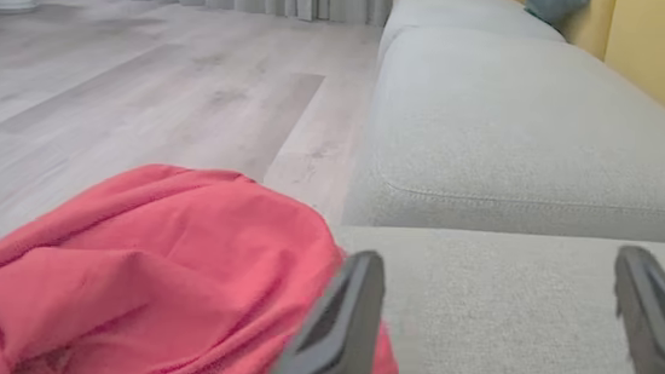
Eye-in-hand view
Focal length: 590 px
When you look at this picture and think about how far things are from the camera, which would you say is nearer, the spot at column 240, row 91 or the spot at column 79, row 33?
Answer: the spot at column 240, row 91
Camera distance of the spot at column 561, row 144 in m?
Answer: roughly 0.72 metres
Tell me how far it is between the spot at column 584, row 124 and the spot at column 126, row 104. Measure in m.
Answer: roughly 1.57 metres
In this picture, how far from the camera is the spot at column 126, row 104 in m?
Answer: roughly 2.02 metres
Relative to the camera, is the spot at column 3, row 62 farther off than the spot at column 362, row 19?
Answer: no
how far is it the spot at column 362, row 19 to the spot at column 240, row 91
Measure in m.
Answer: roughly 1.76 metres
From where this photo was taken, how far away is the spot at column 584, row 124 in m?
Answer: roughly 0.78 metres
